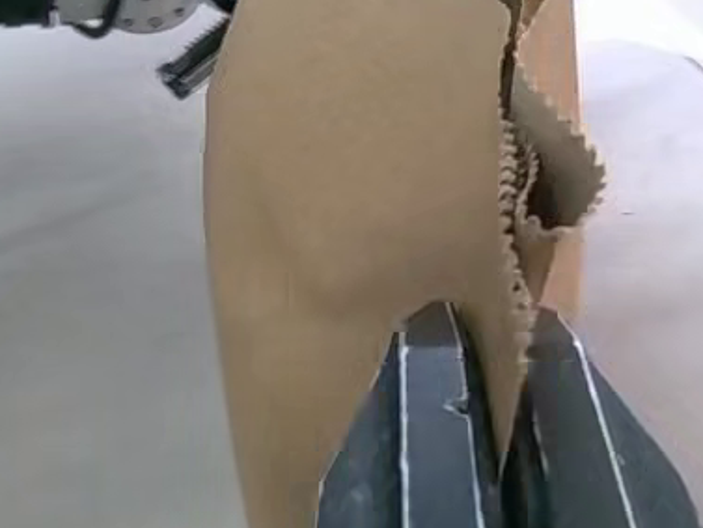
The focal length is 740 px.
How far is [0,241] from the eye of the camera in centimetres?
32.1

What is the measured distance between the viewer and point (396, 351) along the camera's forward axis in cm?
7.4

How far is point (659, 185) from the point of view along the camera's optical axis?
0.944 ft

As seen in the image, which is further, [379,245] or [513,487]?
[379,245]

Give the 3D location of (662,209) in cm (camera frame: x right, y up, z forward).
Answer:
(12.1, 2.1, 27.8)

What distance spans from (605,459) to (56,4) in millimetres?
320

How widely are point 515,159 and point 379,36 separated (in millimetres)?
32

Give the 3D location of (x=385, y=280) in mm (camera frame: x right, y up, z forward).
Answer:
(5, -2, 101)

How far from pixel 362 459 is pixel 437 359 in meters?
0.013

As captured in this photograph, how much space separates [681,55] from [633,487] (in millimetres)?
344

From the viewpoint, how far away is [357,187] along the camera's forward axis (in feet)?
0.347

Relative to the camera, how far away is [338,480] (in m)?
0.064

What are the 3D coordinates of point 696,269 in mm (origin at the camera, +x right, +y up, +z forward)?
(123, -2, 254)

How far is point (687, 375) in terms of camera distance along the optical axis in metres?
0.224

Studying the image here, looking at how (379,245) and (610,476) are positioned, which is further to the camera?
(379,245)

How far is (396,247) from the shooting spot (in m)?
0.098

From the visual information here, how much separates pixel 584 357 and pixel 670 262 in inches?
8.20

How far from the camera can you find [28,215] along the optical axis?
1.085ft

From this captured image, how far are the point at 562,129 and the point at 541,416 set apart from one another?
31mm

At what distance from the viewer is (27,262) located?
30.8 cm
